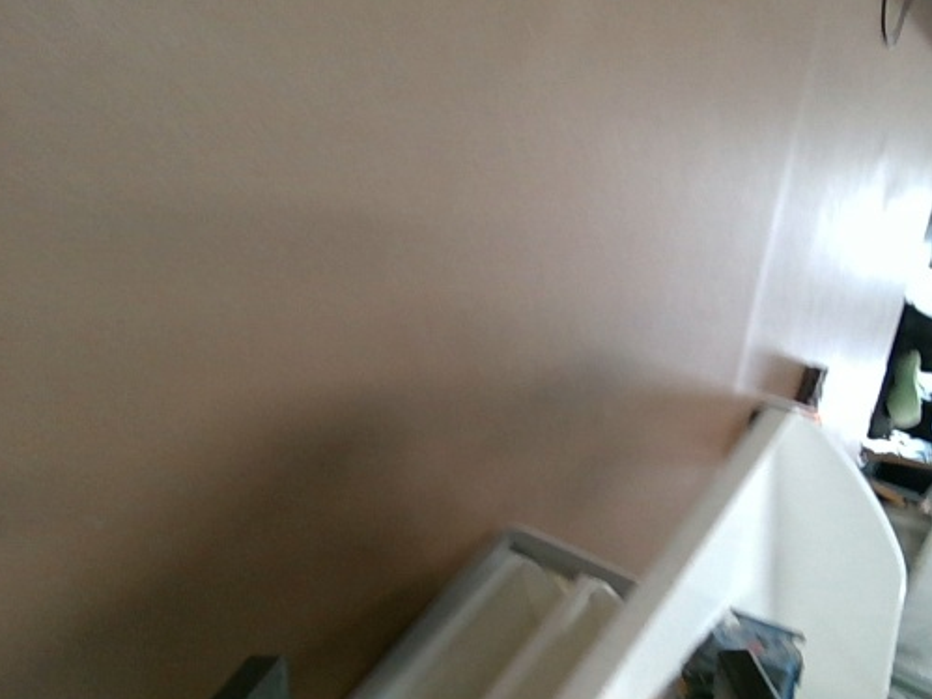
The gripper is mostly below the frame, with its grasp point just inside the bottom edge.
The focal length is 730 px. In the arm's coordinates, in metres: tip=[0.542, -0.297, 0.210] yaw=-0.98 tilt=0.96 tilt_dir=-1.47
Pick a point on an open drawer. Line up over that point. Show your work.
Open drawer: pixel (770, 556)
Going straight down, the gripper lands at: (97, 400)
Gap right in the image ≈ 0.238 m
Gap up in the image ≈ -0.139 m
Image right, in the arm's axes = (cos(yaw), sin(yaw)) = (cos(-0.98), sin(-0.98)) = (0.557, -0.830)
Image up, in the arm's axes = (-sin(yaw), cos(yaw)) = (0.830, 0.557)
Move = gap right × image right + gap up × image up = 0.238 × (0.557, -0.830) + (-0.139) × (0.830, 0.557) = (0.017, -0.275) m
New position = tip + move = (0.542, -0.297) + (0.017, -0.275) = (0.559, -0.572) m
Distance to move = √(0.017² + (-0.275)²) = 0.276 m
Already lined up (within 0.02 m)? 0.276 ≥ 0.02, so no
